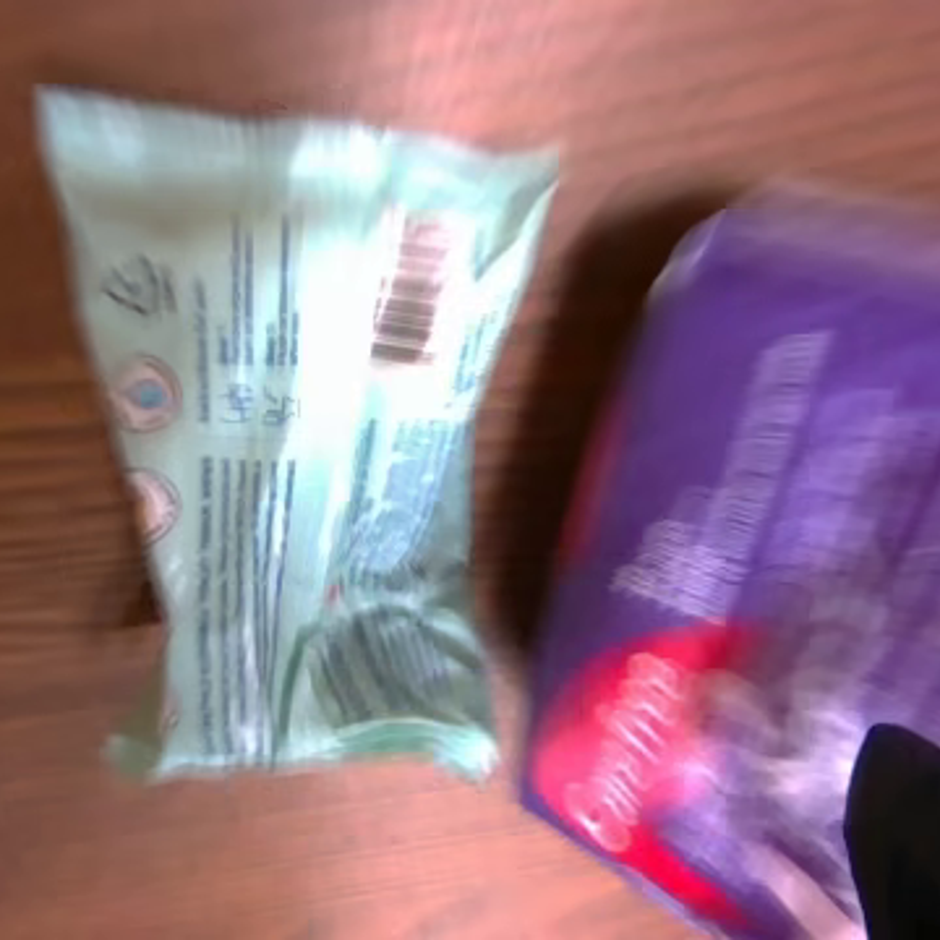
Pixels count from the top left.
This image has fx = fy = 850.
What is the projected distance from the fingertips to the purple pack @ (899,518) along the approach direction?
Approximately 2.9 centimetres.
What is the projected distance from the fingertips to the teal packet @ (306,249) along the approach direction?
Approximately 7.0 centimetres.
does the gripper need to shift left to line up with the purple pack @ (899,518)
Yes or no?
no
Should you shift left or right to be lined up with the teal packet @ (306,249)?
Left, I think.
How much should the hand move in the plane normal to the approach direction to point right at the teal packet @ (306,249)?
Move 1.4 centimetres to the left and 4.4 centimetres up.
